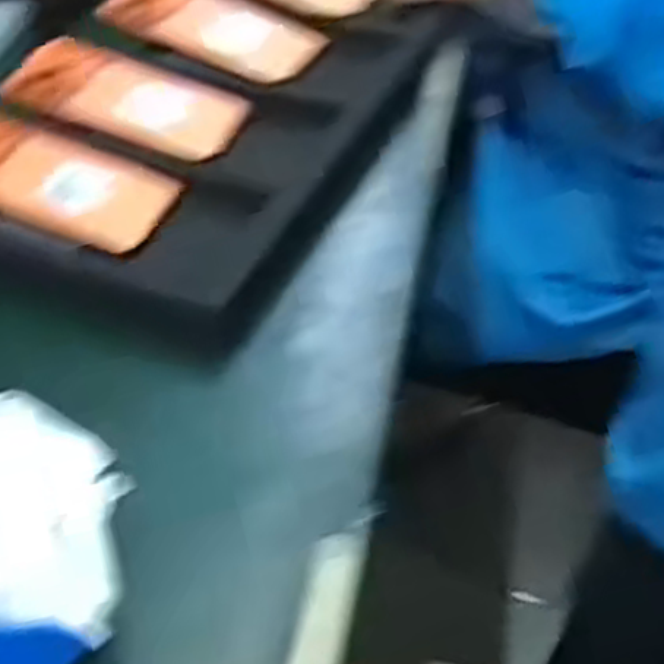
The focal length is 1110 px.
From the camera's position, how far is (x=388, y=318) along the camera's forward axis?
67.3cm

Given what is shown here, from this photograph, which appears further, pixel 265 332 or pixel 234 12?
pixel 234 12

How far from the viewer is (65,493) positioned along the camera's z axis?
49.0 cm

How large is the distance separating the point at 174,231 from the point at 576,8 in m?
0.331

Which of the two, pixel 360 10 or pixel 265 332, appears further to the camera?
pixel 360 10

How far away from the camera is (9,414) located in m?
0.504

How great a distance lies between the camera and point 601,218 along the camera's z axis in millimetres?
987

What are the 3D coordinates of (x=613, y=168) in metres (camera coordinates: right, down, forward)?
(0.234, -0.136, 0.991)

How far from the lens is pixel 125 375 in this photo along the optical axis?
0.639 meters

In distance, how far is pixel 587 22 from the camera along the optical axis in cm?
81.3

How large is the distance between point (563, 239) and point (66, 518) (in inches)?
25.14

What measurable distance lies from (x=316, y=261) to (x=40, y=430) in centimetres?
23.6

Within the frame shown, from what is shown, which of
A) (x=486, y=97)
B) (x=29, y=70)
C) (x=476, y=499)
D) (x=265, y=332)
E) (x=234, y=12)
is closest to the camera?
(x=265, y=332)

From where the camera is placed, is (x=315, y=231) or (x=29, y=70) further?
(x=29, y=70)

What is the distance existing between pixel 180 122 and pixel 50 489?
370mm

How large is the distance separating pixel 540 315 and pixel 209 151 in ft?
1.184

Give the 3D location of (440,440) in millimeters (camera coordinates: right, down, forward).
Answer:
(135, 138, 1422)

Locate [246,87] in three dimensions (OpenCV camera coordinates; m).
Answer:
(-0.064, -0.180, 0.833)

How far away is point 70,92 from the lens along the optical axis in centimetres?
77.7

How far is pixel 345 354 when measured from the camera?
652 millimetres

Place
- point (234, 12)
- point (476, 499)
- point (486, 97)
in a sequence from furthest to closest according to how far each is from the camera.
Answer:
point (476, 499), point (486, 97), point (234, 12)

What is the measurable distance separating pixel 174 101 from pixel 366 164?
149 mm

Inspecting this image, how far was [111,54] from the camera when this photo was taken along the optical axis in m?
0.800
